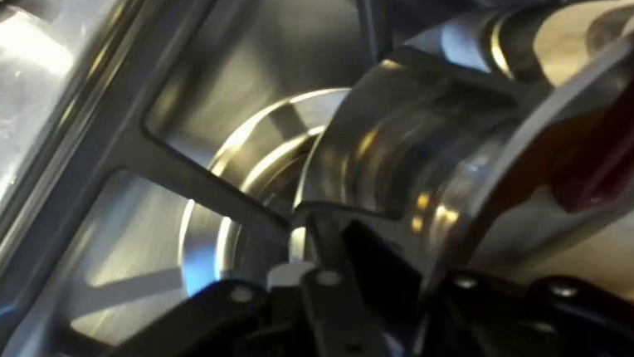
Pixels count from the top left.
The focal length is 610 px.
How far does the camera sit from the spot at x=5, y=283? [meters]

0.198m

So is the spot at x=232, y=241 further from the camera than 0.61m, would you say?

no

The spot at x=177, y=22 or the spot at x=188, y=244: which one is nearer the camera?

the spot at x=177, y=22

